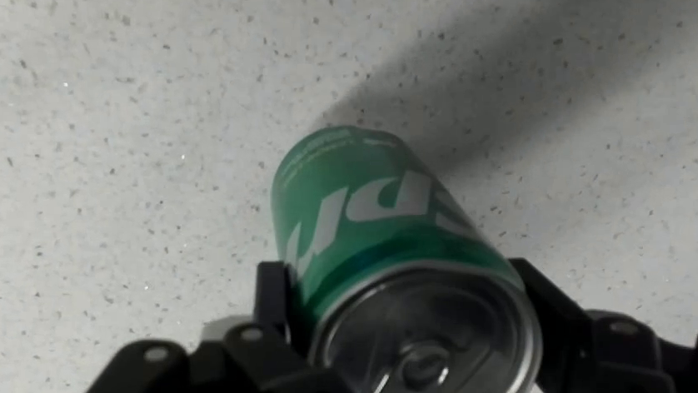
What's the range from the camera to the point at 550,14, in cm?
Around 26 cm
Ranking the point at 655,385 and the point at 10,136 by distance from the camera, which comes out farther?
The point at 10,136
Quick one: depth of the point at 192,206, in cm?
Around 26 cm
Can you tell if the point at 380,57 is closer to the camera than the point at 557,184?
Yes
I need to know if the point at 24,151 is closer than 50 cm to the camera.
Yes
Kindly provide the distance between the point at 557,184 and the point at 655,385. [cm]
Around 21 cm
